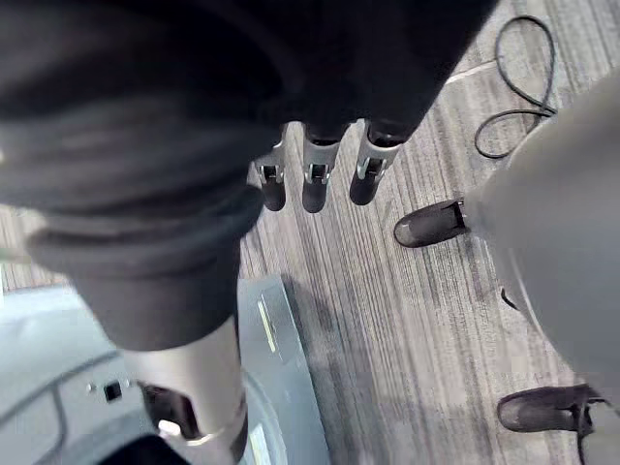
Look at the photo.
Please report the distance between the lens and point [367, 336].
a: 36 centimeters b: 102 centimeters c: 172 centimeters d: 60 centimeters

d

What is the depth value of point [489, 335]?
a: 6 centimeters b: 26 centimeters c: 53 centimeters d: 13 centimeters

c

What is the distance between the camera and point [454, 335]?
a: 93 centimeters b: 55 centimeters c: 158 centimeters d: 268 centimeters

b

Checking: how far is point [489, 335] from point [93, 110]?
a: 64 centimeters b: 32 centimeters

a

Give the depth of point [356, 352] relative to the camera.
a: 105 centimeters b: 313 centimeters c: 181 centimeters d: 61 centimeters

d

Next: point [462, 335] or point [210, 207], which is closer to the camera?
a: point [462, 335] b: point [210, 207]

b

